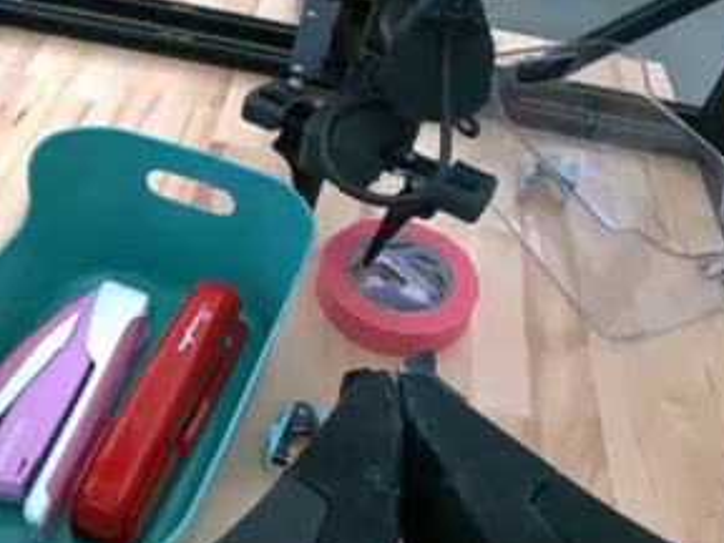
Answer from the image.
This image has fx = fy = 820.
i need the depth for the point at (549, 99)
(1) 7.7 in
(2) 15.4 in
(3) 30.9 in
3

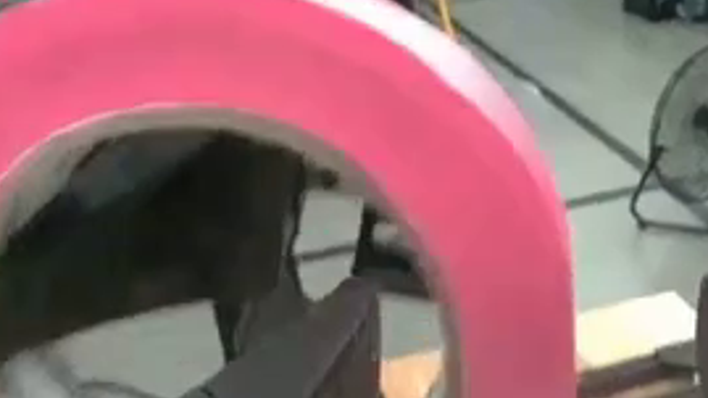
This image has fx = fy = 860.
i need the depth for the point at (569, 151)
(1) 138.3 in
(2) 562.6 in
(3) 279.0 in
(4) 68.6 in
1

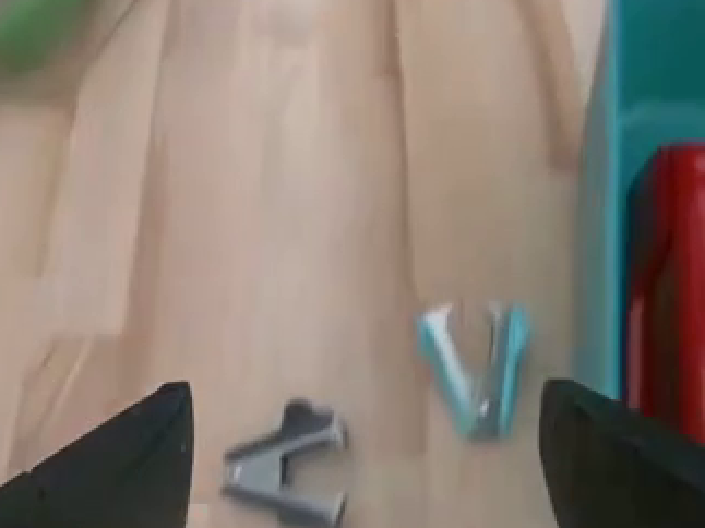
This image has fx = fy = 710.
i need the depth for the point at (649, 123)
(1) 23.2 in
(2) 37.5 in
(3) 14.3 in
3

